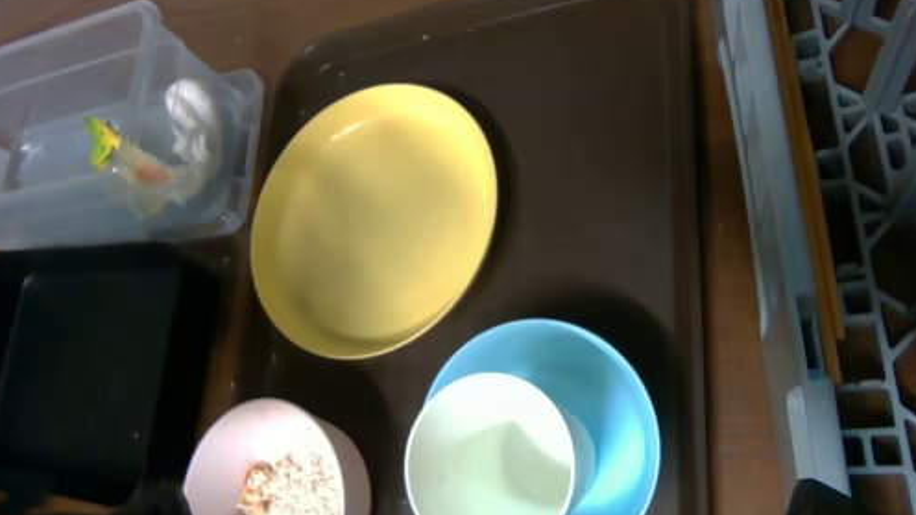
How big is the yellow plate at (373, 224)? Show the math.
Real size ≈ 18.3 cm
Opposite edges: (310, 349), (438, 93)
Size in the image = √((438 - 310)² + (349 - 93)²) = 286 px
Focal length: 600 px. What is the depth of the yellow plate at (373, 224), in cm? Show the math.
Distance from the camera = focal length · real size / size in the image = 600 · 18.3 / 286 = 38.4 cm
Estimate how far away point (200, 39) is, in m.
0.525
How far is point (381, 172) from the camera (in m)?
0.407
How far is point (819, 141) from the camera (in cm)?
29.2
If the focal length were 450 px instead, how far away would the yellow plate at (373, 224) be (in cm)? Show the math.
Distance from the camera = focal length · real size / size in the image = 450 · 18.3 / 286 = 28.8 cm
